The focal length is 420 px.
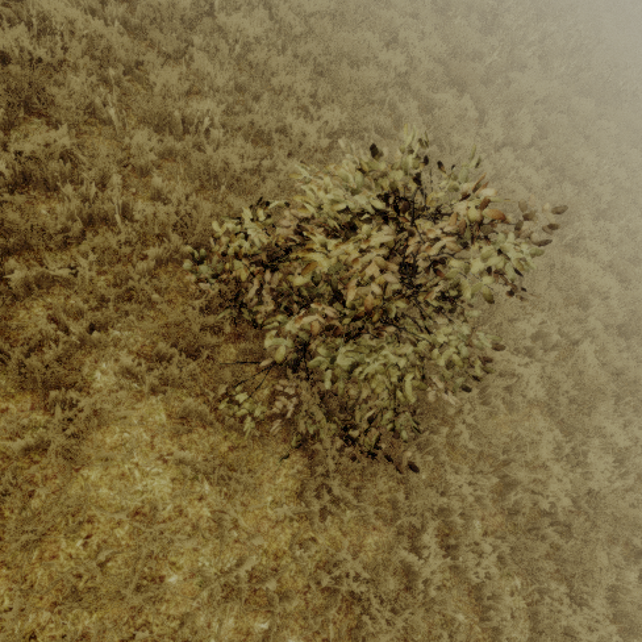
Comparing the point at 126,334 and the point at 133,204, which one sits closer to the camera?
the point at 126,334

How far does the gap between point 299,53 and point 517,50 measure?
6728mm

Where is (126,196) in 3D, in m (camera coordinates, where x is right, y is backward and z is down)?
(-2.08, -4.61, -1.32)

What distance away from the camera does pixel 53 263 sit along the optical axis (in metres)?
3.94

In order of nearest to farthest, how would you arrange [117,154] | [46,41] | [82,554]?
[82,554]
[117,154]
[46,41]

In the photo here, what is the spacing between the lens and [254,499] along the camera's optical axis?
155 inches

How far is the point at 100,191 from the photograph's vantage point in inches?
194

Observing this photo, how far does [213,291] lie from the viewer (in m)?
3.88

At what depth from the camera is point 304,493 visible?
3924mm

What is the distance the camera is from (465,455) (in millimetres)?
4927

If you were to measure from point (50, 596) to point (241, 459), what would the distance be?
1.67 m

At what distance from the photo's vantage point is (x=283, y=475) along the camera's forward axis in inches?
163

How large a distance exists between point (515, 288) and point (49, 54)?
5.67m

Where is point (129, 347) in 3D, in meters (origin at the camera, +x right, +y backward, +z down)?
(-1.88, -4.18, 0.28)

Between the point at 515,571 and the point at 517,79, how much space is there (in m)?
11.0

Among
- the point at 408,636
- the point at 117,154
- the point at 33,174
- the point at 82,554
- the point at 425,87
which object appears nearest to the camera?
the point at 82,554

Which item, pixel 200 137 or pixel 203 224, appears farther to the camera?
pixel 200 137

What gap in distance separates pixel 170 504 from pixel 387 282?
2.71 metres

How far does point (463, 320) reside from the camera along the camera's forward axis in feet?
12.2

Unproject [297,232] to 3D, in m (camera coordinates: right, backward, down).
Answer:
(-0.19, -3.49, -0.72)

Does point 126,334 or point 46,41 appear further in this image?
point 46,41

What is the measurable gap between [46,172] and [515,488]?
6174 mm

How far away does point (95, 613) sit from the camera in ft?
10.3
